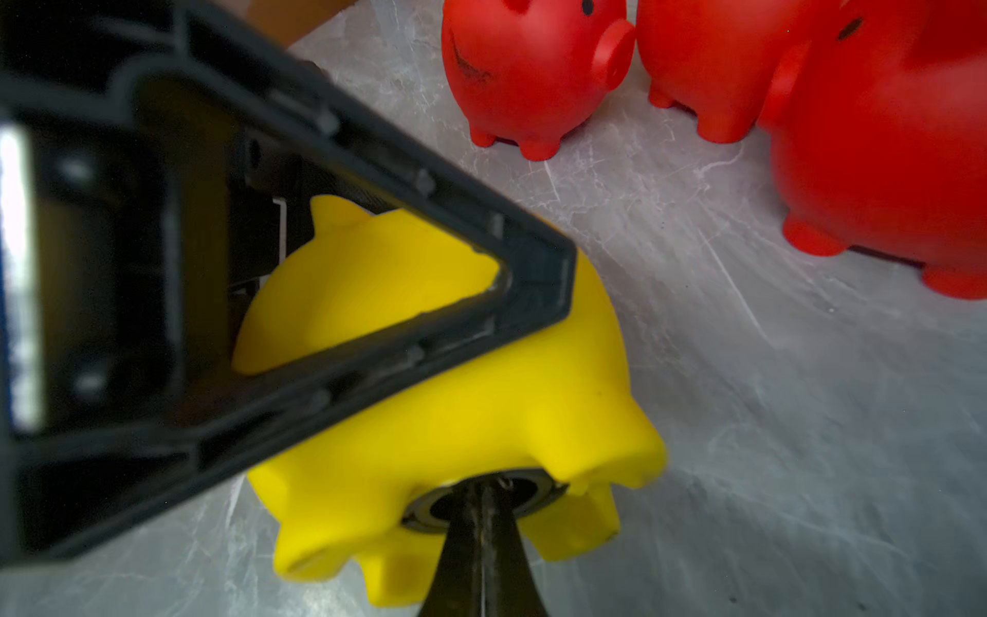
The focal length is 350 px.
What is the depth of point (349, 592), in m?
0.135
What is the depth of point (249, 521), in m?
0.159
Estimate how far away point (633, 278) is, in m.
0.178
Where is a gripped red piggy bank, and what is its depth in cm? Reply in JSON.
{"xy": [536, 58], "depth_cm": 18.1}
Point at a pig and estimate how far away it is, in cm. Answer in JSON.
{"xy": [711, 46], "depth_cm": 17.8}
